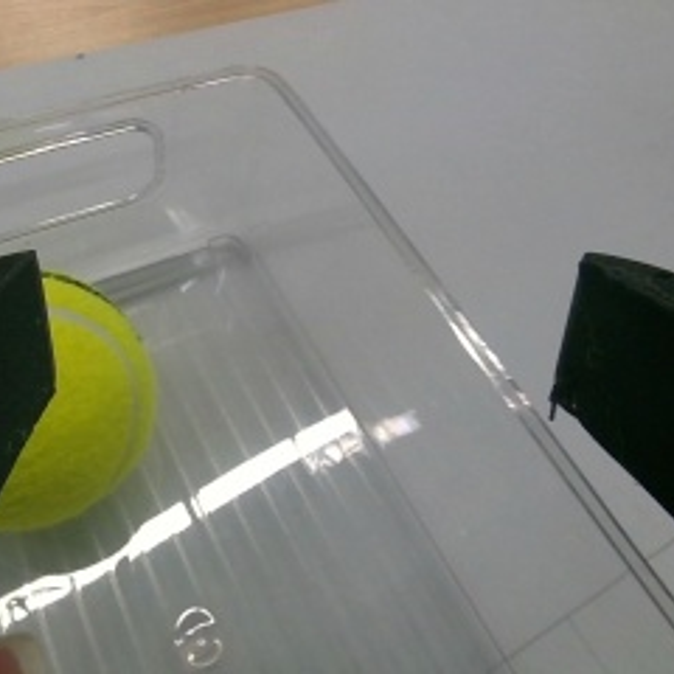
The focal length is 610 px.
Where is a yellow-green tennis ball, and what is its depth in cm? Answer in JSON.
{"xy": [80, 422], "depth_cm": 14.0}
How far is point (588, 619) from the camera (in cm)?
18.5
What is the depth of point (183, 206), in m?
0.25
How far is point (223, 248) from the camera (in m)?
0.24
